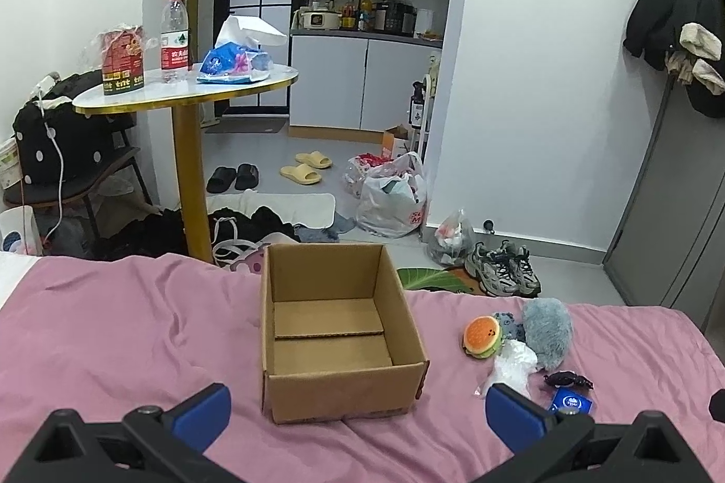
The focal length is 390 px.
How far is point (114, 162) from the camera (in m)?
1.03
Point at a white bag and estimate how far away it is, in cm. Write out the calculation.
Pixel: (392, 203)
Endpoints: (362, 185), (425, 200)
Apparent size = sqrt((425 - 362)^2 + (200 - 185)^2) = 65 px
Real size ≈ 25.4 cm
Depth = focal length * real size / apparent size = 390 * 25.4 / 65 = 152.4 cm
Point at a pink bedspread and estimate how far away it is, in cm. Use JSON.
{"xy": [102, 340], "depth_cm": 45.2}
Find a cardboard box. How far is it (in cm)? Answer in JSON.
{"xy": [343, 350], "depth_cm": 48.1}
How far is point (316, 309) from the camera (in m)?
0.53
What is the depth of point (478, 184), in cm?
142.6
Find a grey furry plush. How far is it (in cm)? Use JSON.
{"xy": [546, 319], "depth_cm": 46.9}
